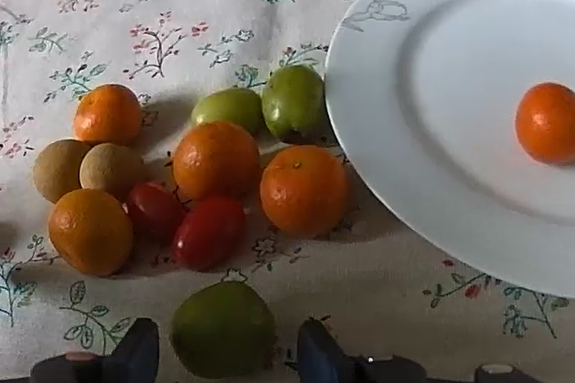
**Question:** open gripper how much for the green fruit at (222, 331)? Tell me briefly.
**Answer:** Close to 0.031 m.

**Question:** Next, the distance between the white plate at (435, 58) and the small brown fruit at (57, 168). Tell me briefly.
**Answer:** Close to 0.173 m.

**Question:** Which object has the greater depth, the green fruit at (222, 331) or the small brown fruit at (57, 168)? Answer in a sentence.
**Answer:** The farther one is the small brown fruit.

